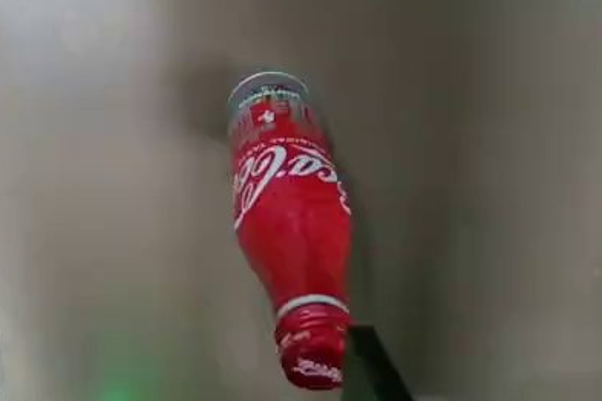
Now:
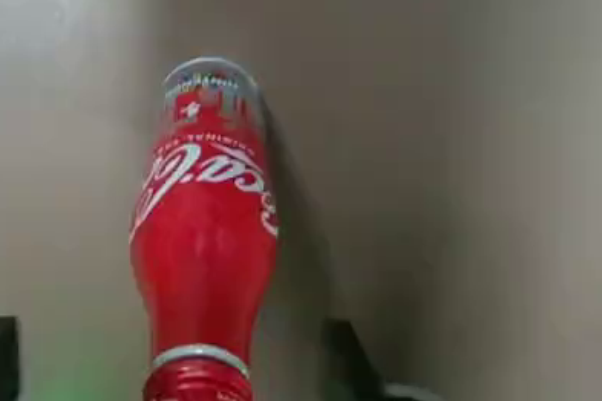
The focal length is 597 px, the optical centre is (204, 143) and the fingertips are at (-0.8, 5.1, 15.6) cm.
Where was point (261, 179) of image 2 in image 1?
[333, 172]
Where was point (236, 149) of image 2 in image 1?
[311, 148]
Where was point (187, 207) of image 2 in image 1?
[284, 196]
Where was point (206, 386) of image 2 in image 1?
[324, 322]
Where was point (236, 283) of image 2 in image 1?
[329, 250]
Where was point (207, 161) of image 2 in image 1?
[293, 159]
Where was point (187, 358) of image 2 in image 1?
[306, 305]
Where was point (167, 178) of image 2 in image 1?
[264, 174]
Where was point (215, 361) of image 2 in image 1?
[326, 305]
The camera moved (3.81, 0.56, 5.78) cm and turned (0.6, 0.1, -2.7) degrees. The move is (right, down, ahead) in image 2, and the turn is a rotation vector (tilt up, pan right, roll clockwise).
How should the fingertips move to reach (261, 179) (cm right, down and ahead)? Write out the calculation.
Same point in image 1: (333, 172)
Lens distortion: small
With the camera's turn undone = (333, 172) rotated by (-0.6, -0.1, 2.7) degrees = (330, 184)
Disparity in x = 330 - 261 = 69 px
Pixels from centre = 330 - 204 = 126 px
Depth = (focal length * move right - pixels from centre * move ahead) / disparity = (597 * 3.81 - 126 * 5.78) / 69 = (2274.57 - 728.28) / 69 = 1546.29 / 69 = 22.4 cm
Right of the camera = (x - centre x) * depth / focal length = (261 - 204) * 22.4 / 597 = 2.1 cm
Down from the camera = (y - centre y) * depth / focal length = (179 - 143) * 22.4 / 597 = 1.4 cm
From the fingertips = (right, down, depth) - fingertips = (2.1, 1.4, 22.4) - (-0.8, 5.1, 15.6) = (2.9, -3.7, 6.8) cm
Is that point where the fingertips would close? no
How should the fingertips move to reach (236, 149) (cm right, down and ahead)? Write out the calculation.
Same point in image 1: (311, 148)
Lens distortion: small
With the camera's turn undone = (311, 148) rotated by (-0.6, -0.1, 2.7) degrees = (309, 159)
Disparity in x = 309 - 236 = 73 px
Pixels from centre = 309 - 204 = 105 px
Depth = (focal length * move right - pixels from centre * move ahead) / disparity = (597 * 3.81 - 105 * 5.78) / 73 = (2274.57 - 606.9) / 73 = 1667.67 / 73 = 22.8 cm
Right of the camera = (x - centre x) * depth / focal length = (236 - 204) * 22.8 / 597 = 1.2 cm
Down from the camera = (y - centre y) * depth / focal length = (149 - 143) * 22.8 / 597 = 0.2 cm
From the fingertips = (right, down, depth) - fingertips = (1.2, 0.2, 22.8) - (-0.8, 5.1, 15.6) = (2.0, -4.9, 7.2) cm
Is that point where the fingertips would close? no
